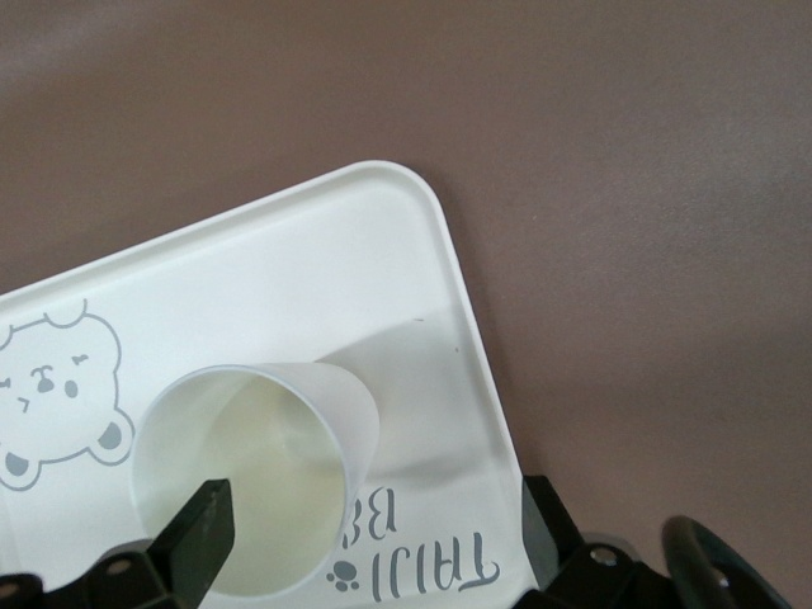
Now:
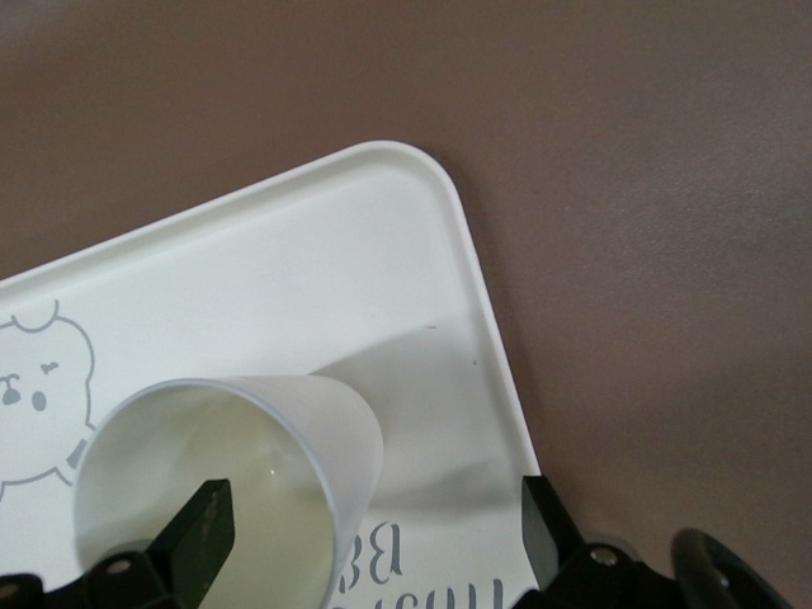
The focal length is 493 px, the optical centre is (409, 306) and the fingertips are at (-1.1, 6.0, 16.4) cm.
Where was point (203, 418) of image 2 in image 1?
[227, 401]
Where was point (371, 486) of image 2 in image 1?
[369, 457]
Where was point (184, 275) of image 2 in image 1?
[200, 277]
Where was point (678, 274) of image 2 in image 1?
[627, 274]
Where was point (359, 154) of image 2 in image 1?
[354, 172]
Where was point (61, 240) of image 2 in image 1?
[86, 246]
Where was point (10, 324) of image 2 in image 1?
[43, 320]
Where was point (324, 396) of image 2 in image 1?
[329, 380]
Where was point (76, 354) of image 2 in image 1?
[104, 347]
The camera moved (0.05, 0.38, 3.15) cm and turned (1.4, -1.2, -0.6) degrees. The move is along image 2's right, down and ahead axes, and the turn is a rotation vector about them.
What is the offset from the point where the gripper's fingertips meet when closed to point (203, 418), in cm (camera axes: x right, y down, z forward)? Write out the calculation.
Same point in image 1: (227, 401)
Lens distortion: small
Corrected for the turn = (227, 401) rotated by (-1.4, 1.2, 0.6) degrees = (237, 411)
Disparity in x = 237 − 203 = 34 px
Pixels from centre = 237 − 409 = -172 px
Depth = (focal length × move right − pixels from centre × move ahead) ÷ disparity = (493 × 0.05 − (-172) × 3.15) ÷ 34 = (24.65 − (-541.8)) ÷ 34 = 566.45 ÷ 34 = 16.7 cm
Right of the camera = (x − centre x) × depth ÷ focal length = (203 − 409) × 16.7 ÷ 493 = -7.0 cm
Down from the camera = (y − centre y) × depth ÷ focal length = (418 − 306) × 16.7 ÷ 493 = 3.8 cm
Offset = (right, down, depth) − fingertips = (-7.0, 3.8, 16.7) − (-1.1, 6.0, 16.4) = (-5.9, -2.2, 0.3) cm
Would closing now pinch that exact spot? no
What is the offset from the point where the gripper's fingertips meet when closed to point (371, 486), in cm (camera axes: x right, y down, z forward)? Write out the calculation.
Same point in image 1: (369, 457)
Lens distortion: small, but there's too little parallax to triangulate reliably
Depth by eye ≈ 17.5 cm
Right of the camera = (x − centre x) × depth ÷ focal length = (371 − 409) × 17.5 ÷ 493 = -1.3 cm
Down from the camera = (y − centre y) × depth ÷ focal length = (486 − 306) × 17.5 ÷ 493 = 6.4 cm
Offset = (right, down, depth) − fingertips = (-1.3, 6.4, 17.5) − (-1.1, 6.0, 16.4) = (-0.2, 0.4, 1.1) cm
Would closing now pinch that exact spot? maybe
